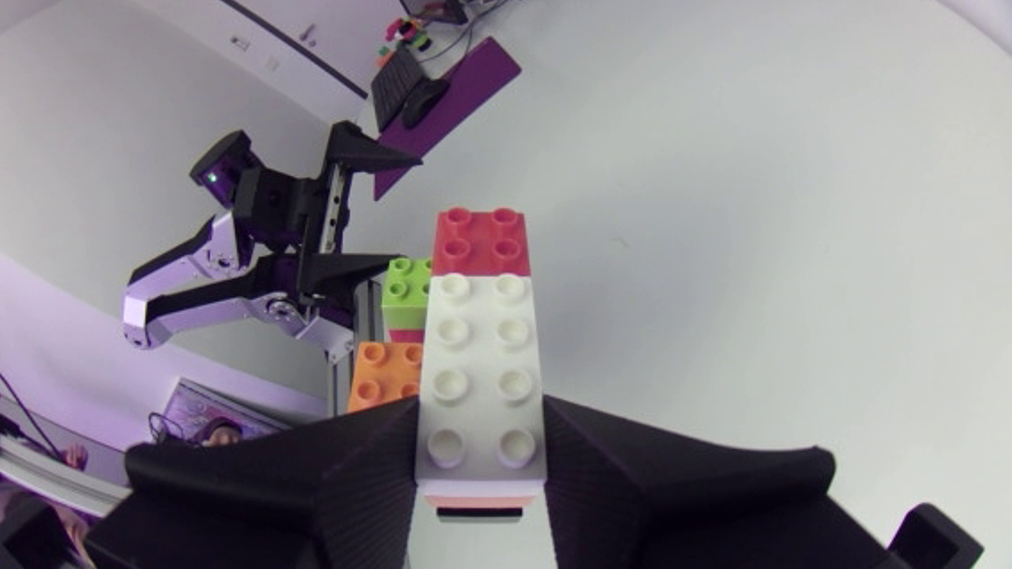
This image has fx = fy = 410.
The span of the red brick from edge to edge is 3 centimetres.
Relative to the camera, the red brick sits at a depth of 14 centimetres.
